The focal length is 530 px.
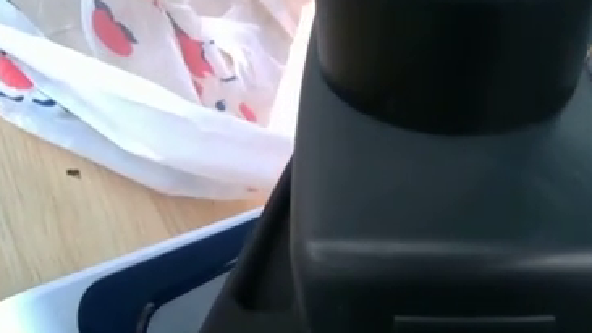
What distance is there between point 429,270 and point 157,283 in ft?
0.331

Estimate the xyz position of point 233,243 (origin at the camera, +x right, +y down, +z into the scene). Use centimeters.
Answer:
(-1.8, 2.4, 16.8)

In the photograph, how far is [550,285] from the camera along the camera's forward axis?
0.051 m

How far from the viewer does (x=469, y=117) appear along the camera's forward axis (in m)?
0.060

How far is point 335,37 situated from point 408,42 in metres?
0.010

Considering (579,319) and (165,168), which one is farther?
(165,168)

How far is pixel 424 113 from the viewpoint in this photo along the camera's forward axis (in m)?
0.061

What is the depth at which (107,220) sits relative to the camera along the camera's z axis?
0.237 meters

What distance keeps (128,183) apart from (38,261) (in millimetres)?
69

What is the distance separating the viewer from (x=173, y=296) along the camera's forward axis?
0.141 meters

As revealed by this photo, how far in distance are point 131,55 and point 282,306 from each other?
281mm

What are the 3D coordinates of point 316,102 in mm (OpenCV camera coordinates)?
(3, -8, 69)

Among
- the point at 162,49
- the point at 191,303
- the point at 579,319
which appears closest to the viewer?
the point at 579,319

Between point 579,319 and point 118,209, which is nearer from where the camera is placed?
point 579,319

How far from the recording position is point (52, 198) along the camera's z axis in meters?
0.221

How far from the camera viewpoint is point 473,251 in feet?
0.169

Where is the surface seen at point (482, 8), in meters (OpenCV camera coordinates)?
(0.019, -0.016, 0.052)

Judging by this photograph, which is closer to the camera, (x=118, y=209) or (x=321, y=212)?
(x=321, y=212)

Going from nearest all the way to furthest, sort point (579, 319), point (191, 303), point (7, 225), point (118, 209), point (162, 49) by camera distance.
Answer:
point (579, 319)
point (191, 303)
point (7, 225)
point (118, 209)
point (162, 49)

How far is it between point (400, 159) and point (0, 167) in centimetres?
19.2

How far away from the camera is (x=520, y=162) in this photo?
0.191 ft

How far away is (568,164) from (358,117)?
0.026 meters

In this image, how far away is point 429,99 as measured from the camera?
0.060 meters
